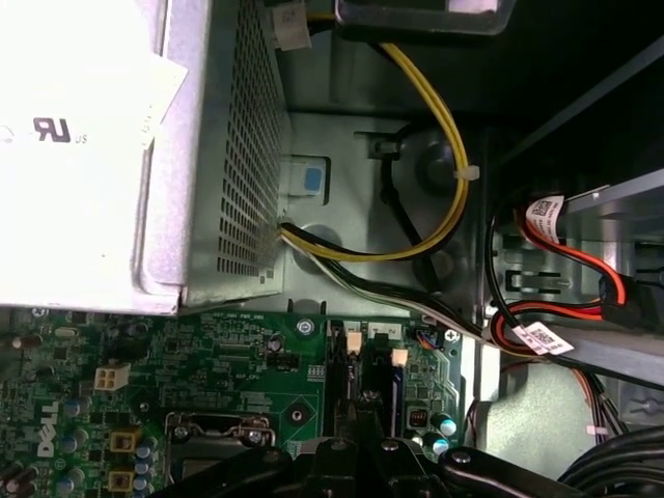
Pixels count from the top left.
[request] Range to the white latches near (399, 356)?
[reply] 0.187 meters.
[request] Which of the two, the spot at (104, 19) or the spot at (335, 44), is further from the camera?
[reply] The spot at (335, 44).
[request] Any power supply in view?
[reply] Yes.
